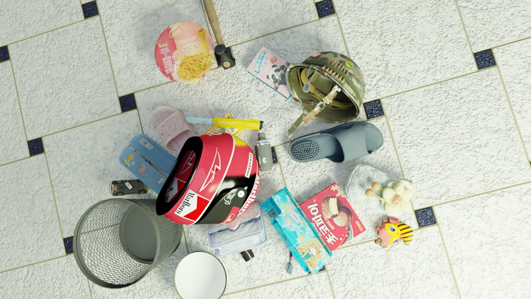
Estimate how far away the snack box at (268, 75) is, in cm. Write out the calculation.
Edge pixels: (248, 65), (291, 95)
Actual size ≈ 15.2 cm
Apparent size = sqrt((291 - 248)^2 + (95 - 65)^2) = 52 px
Focal length ≈ 380 px
Distance = focal length * actual size / apparent size = 380 * 15.2 / 52 = 111.1 cm
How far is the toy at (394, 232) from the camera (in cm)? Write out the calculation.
Edge pixels: (378, 232), (413, 232)
Actual size ≈ 9.6 cm
Apparent size = 413 - 378 = 35 px
Distance = focal length * actual size / apparent size = 380 * 9.6 / 35 = 104.2 cm
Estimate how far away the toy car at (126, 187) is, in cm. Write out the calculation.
Edge pixels: (108, 190), (147, 187)
Actual size ≈ 11.8 cm
Apparent size = sqrt((147 - 108)^2 + (190 - 187)^2) = 39 px
Distance = focal length * actual size / apparent size = 380 * 11.8 / 39 = 115.0 cm
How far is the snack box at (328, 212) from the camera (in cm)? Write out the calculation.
Edge pixels: (317, 193), (348, 241)
Actual size ≈ 15.9 cm
Apparent size = sqrt((348 - 317)^2 + (241 - 193)^2) = 57 px
Distance = focal length * actual size / apparent size = 380 * 15.9 / 57 = 106.0 cm
